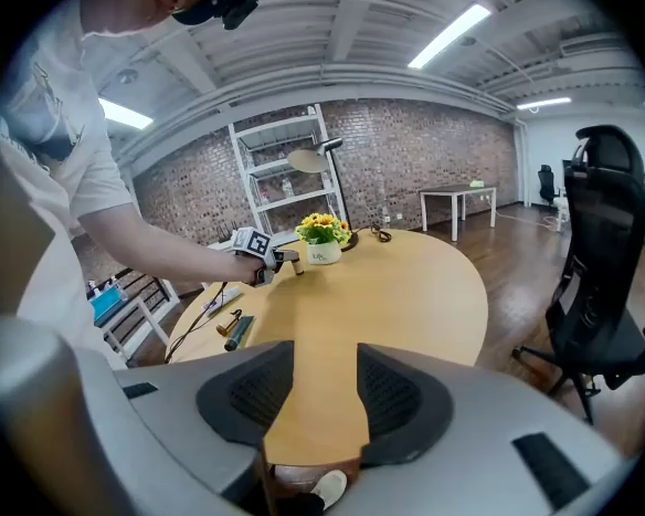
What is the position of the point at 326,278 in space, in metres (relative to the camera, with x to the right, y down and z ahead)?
(0.011, 0.064, 0.502)

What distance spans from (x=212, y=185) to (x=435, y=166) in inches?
146.80

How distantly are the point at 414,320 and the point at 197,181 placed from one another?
119.61 inches

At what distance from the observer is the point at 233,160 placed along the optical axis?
2072mm

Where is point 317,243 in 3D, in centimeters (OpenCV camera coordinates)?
(-1.8, -5.0, 57.4)

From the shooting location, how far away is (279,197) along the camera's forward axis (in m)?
2.322

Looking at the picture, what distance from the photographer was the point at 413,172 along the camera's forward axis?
242.6 centimetres

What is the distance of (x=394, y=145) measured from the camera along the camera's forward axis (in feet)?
7.387

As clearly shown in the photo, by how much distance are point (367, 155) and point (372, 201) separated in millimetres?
732

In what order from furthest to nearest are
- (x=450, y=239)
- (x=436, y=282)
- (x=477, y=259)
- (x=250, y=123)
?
(x=450, y=239) → (x=250, y=123) → (x=477, y=259) → (x=436, y=282)

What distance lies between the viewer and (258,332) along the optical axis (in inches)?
13.66

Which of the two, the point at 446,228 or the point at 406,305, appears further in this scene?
the point at 446,228

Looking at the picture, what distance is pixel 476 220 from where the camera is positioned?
2.534 m

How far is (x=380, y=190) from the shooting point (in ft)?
8.117

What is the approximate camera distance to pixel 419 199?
2.588 meters

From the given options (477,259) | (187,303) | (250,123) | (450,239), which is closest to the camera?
(477,259)

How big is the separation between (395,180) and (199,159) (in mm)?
3099

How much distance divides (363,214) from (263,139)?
1803 mm

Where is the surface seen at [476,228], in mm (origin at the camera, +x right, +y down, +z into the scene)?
(2700, -534, 2252)

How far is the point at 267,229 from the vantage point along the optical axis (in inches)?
94.60

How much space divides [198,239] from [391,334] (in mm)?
3028

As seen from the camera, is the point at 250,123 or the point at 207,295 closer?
the point at 207,295

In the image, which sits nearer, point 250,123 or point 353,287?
point 353,287
